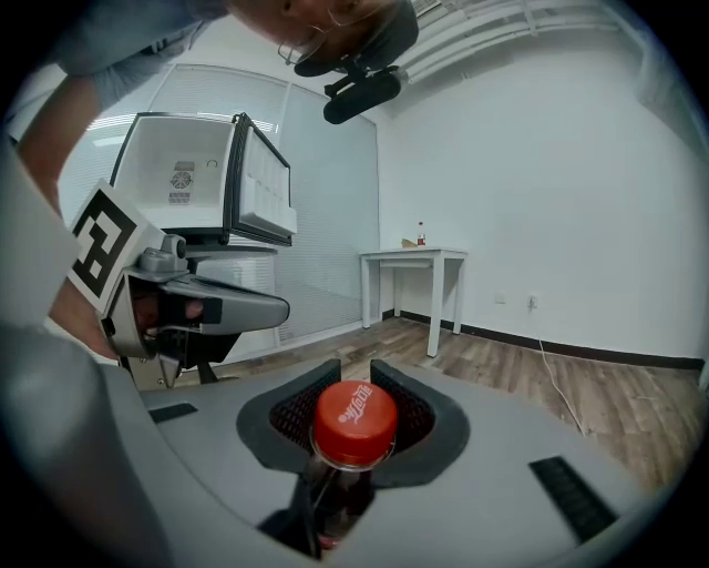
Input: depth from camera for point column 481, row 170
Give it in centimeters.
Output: Around 109 centimeters.
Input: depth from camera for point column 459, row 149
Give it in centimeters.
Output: Around 120 centimeters.
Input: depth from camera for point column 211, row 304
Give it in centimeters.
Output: Around 9 centimeters.
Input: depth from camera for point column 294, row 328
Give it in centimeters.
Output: Around 127 centimeters.
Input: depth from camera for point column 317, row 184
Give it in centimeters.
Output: Around 129 centimeters.
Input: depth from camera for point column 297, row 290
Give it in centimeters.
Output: Around 127 centimeters.
